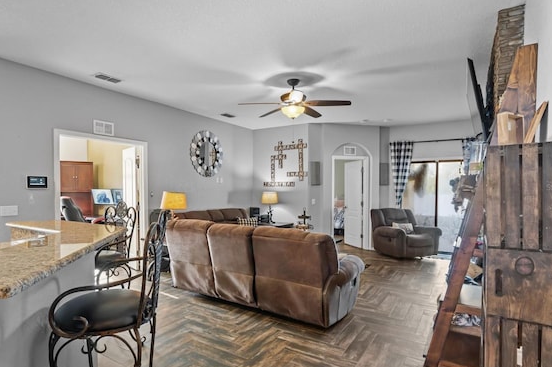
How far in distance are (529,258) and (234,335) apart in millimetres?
2423

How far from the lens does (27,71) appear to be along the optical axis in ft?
11.7

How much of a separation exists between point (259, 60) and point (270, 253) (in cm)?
208

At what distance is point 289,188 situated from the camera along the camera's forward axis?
728 centimetres

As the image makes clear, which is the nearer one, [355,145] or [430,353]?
[430,353]

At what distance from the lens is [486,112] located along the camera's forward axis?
3296 millimetres

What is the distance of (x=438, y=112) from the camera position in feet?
19.9

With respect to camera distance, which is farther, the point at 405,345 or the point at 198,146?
the point at 198,146

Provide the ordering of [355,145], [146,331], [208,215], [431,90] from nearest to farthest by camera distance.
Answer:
[146,331], [431,90], [208,215], [355,145]

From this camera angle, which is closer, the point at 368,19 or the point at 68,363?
the point at 68,363

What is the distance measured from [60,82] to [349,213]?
248 inches

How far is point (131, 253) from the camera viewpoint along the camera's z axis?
18.1 feet

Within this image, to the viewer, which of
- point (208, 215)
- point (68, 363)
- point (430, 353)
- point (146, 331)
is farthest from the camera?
point (208, 215)

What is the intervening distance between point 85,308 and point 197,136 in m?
5.03

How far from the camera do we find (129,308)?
1483mm

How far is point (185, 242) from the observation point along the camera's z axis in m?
3.83

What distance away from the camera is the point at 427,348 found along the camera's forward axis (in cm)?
276

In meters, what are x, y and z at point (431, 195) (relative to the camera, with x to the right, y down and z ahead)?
(3.43, 0.27, 7.20)

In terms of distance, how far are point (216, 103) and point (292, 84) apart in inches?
66.6

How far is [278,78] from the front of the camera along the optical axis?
161 inches

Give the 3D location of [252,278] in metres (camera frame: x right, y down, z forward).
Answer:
(-0.26, 1.02, 3.41)

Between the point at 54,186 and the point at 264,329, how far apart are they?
10.0 feet

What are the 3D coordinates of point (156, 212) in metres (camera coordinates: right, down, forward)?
(-1.98, 0.48, 5.18)
